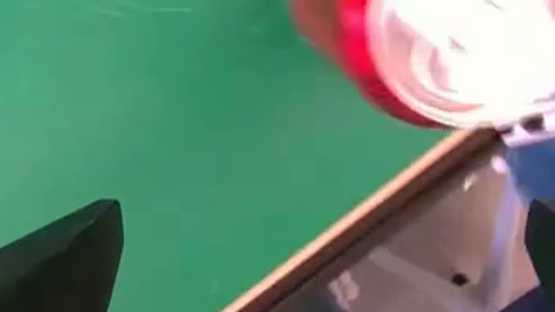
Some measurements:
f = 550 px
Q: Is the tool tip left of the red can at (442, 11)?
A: yes
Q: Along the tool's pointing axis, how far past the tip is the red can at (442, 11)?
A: roughly 4.3 cm
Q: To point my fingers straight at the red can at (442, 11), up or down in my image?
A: up
